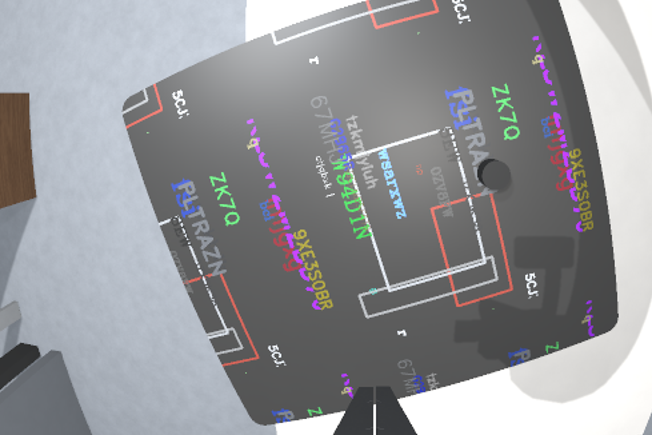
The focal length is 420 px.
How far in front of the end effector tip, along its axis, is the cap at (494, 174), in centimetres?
Along where the gripper points, the separation between its tips and the cap at (494, 174) is 24.9 cm.

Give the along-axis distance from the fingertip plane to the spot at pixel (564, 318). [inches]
Looking down the gripper's axis, the fingertips are behind the spot at pixel (564, 318) by 10.4 in.

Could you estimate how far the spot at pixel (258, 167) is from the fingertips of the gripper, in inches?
The straight-line distance between the gripper tips and the spot at pixel (258, 167) is 11.6 in.

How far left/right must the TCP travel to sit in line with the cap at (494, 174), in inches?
The horizontal offset in the image from the tool tip to the cap at (494, 174) is 4.2 in to the right.

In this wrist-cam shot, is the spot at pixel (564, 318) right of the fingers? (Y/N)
Y

